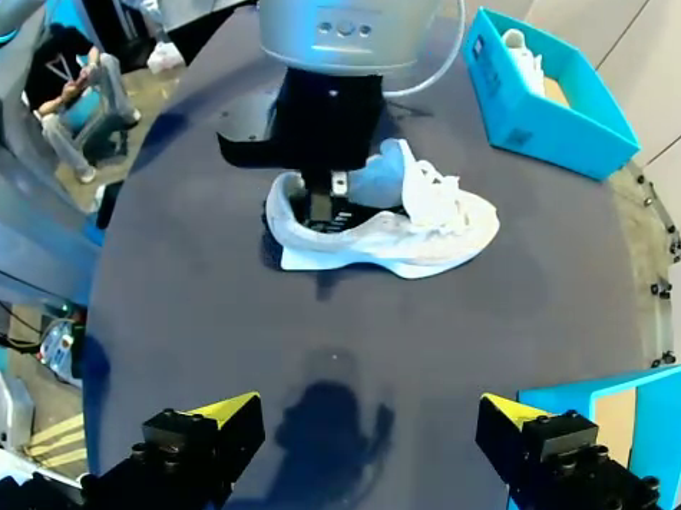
If you measured straight from point 611,302 to point 151,103 with a ruler, what would you get?
A: 233.1 inches
B: 149.9 inches
C: 62.0 inches
D: 96.4 inches
Answer:
D
From where the camera stands, is point 538,95 or point 598,194 closer?
A: point 538,95
B: point 598,194
Answer:
A
Which one is more in the foreground, point 515,56 or point 357,350?
A: point 357,350
B: point 515,56
Answer:
A
